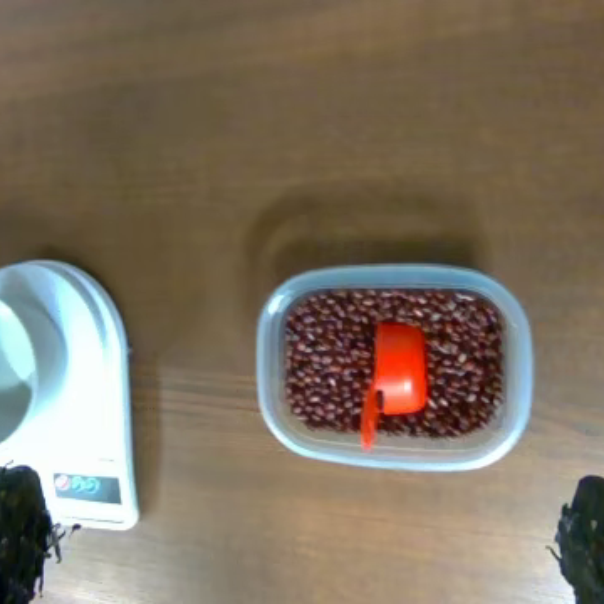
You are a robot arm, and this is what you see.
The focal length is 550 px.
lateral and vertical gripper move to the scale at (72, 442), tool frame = Left by 8 inches, down by 9 inches
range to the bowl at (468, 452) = 12 inches
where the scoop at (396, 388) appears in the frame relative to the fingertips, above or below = Above
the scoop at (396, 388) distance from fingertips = 9 inches
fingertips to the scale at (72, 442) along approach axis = 11 inches
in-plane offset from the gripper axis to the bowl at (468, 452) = Right by 4 inches, down by 5 inches
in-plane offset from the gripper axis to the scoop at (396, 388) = Right by 2 inches, down by 4 inches
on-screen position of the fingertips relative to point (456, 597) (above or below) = Above
